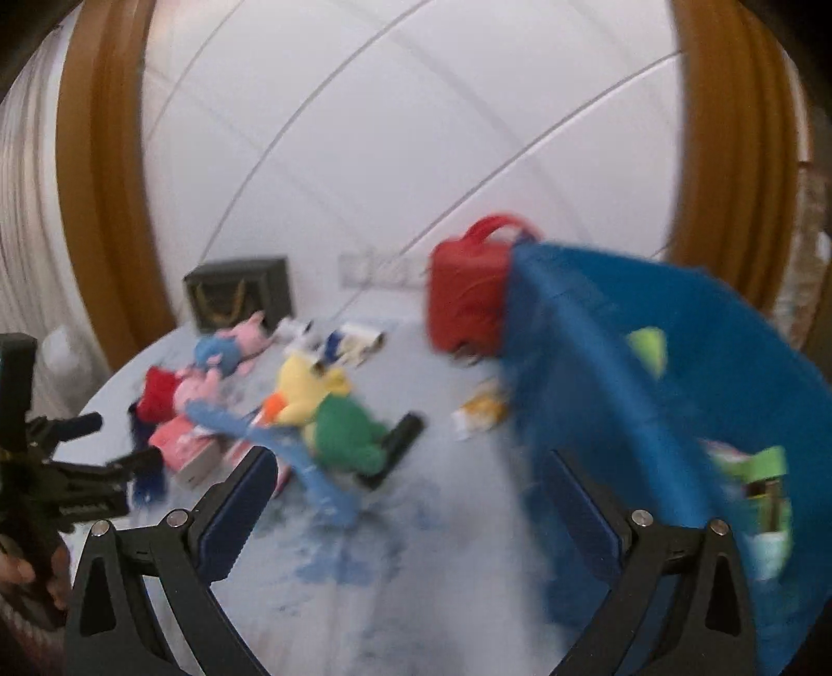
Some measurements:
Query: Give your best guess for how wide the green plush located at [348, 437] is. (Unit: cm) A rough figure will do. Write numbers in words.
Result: Nine centimetres.
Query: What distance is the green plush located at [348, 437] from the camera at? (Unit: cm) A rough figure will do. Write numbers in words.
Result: Thirty-nine centimetres.
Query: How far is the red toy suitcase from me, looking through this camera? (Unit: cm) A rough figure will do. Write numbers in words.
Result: Fifty-six centimetres.
